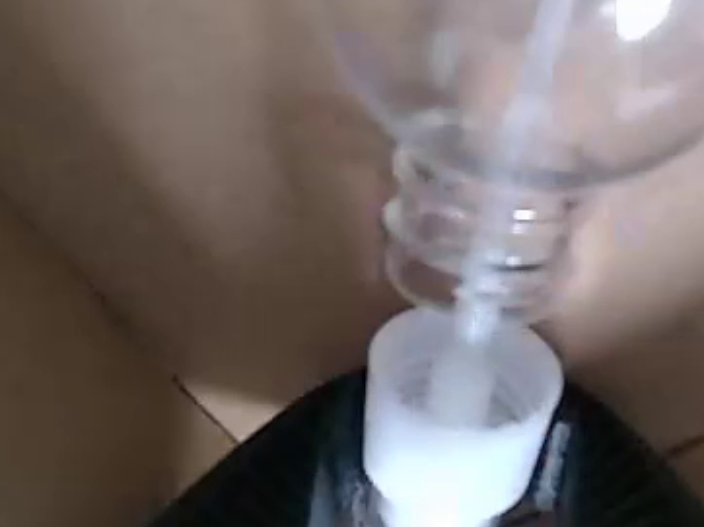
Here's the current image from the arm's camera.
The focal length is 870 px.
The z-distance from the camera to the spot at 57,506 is 11.0 cm.
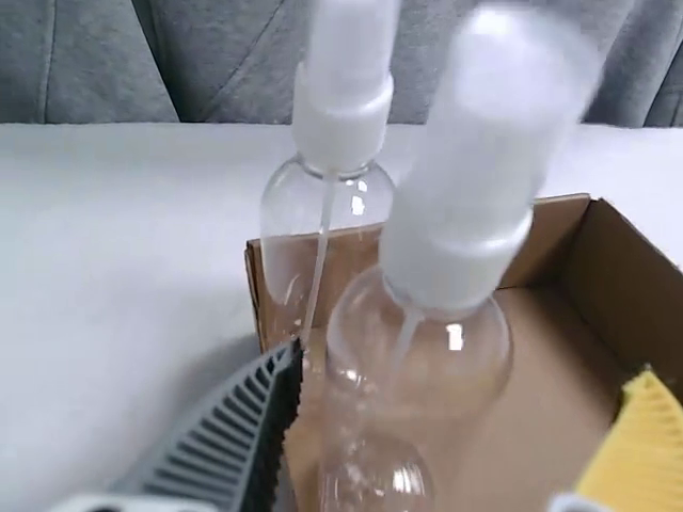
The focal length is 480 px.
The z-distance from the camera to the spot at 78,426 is 18.6 cm.
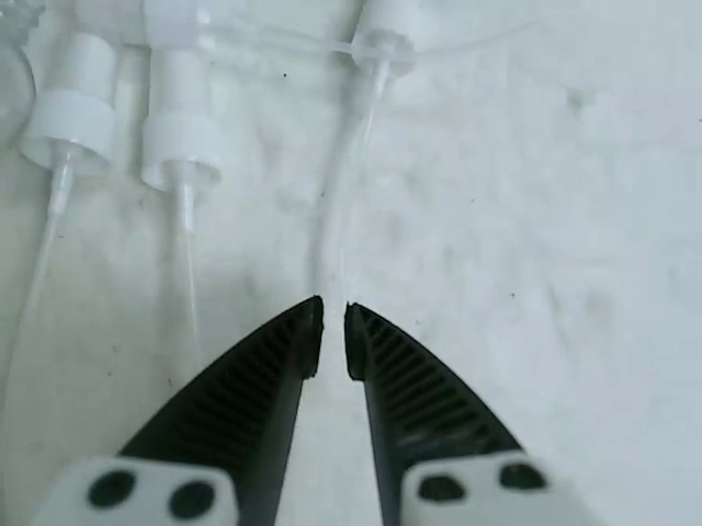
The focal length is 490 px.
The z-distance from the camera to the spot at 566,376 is 17.8 cm.
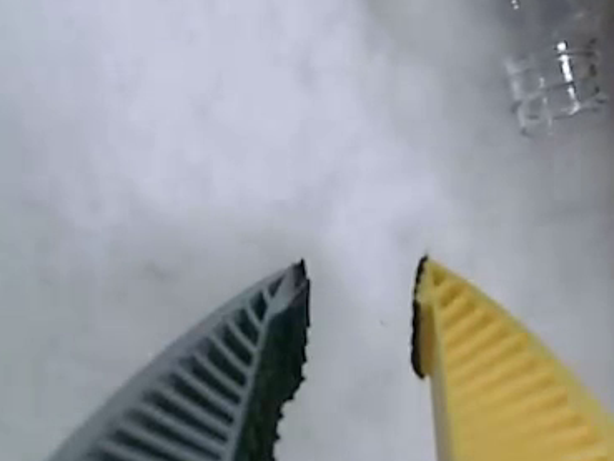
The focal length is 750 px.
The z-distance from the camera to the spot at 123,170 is 20.3 cm.
